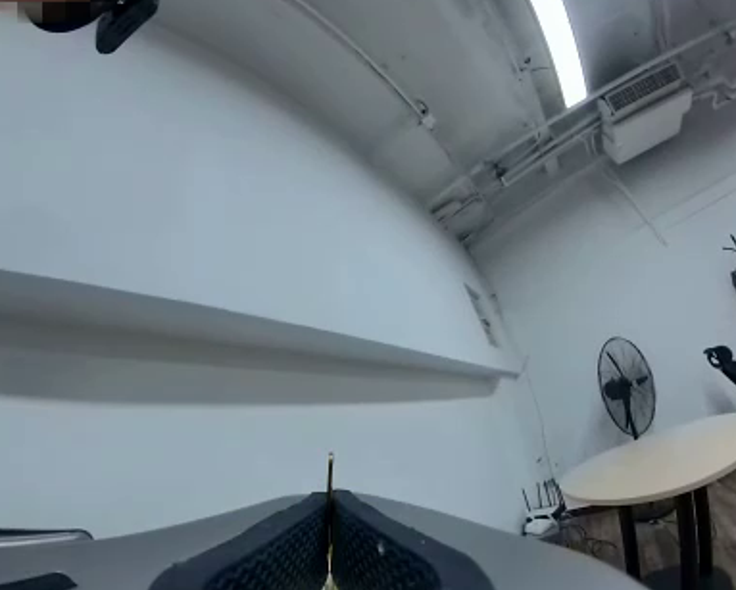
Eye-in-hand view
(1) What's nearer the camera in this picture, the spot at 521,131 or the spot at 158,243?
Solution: spot at 158,243
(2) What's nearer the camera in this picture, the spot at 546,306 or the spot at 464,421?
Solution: spot at 464,421
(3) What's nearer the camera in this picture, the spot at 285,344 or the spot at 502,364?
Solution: spot at 285,344
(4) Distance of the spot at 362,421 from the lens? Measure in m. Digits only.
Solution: 0.89
